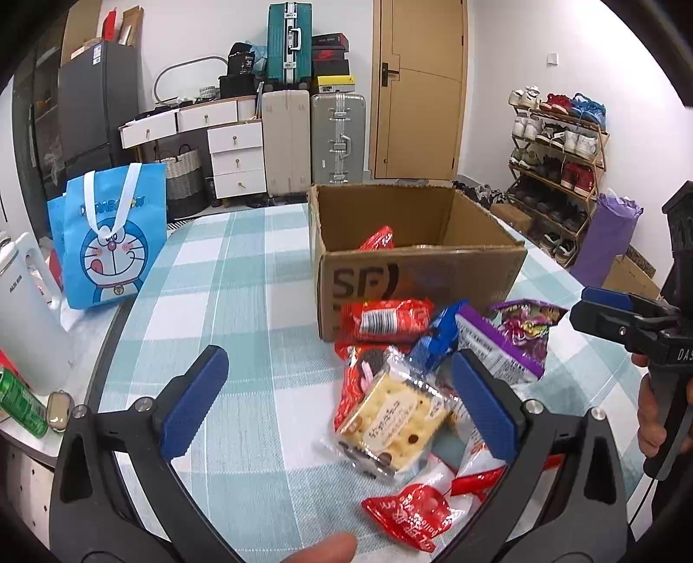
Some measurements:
- the spot at pixel <173, 260> camera distance: 37.6cm
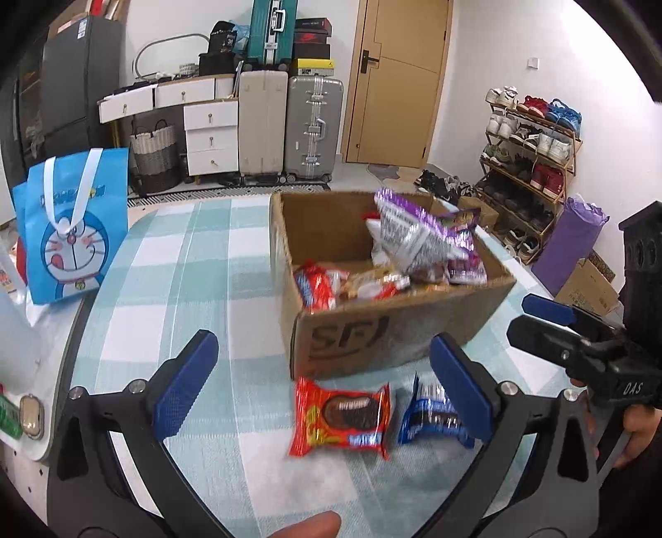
- the spot at pixel <218, 58> camera distance: 110.8cm
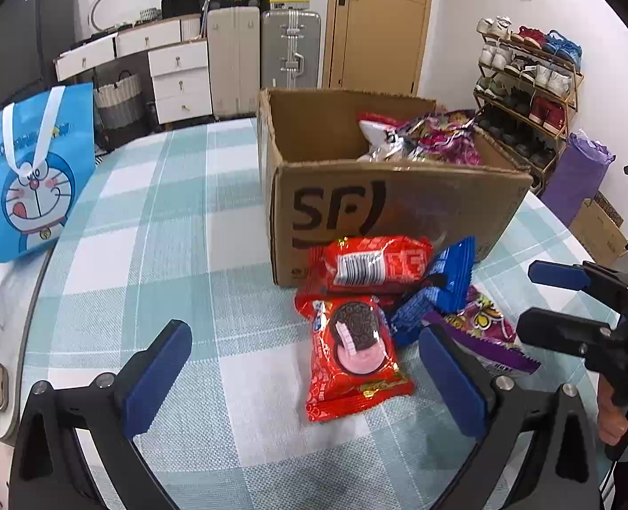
- the spot at pixel <114, 145> camera distance: 130.6cm
